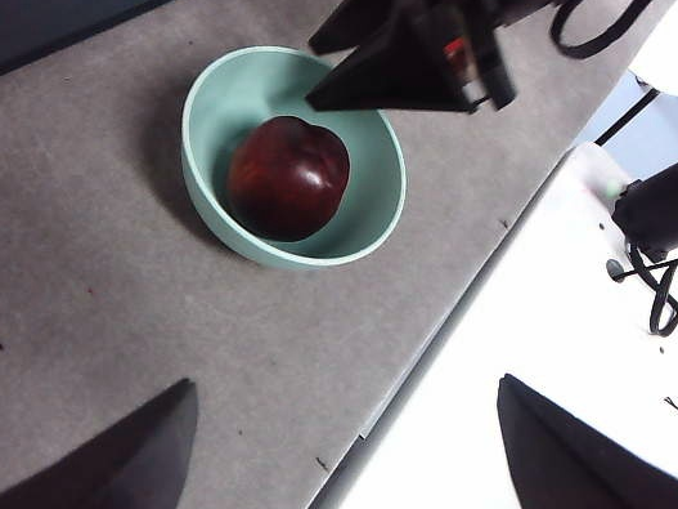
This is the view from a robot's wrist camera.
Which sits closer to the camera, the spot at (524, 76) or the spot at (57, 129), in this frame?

the spot at (57, 129)

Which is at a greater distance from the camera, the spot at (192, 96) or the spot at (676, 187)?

the spot at (676, 187)

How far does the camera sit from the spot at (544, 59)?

515 millimetres

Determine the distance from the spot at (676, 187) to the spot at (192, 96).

352 millimetres

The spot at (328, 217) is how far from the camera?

305 millimetres

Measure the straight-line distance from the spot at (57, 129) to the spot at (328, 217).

141 millimetres

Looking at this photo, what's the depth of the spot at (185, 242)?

304 millimetres

